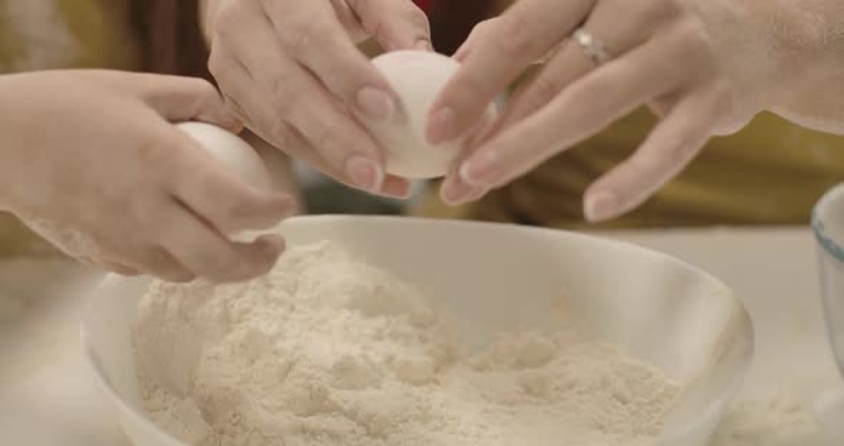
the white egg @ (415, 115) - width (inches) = 1.7
